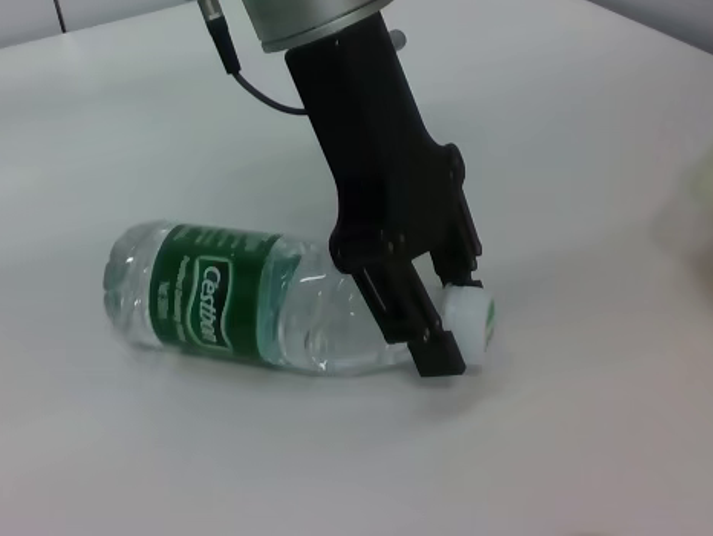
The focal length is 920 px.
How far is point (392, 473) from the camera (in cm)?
37.0
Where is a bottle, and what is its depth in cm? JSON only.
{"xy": [230, 300], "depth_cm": 40.9}
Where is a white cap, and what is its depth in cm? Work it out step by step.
Pixel: (473, 316)
Edges: (444, 326), (493, 326)
Apparent size = 493 - 444 = 49 px
Actual size ≈ 2.1 cm
Depth = focal length × actual size / apparent size = 920 × 2.1 / 49 = 39.4 cm
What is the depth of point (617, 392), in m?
0.392
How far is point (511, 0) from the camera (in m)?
0.804
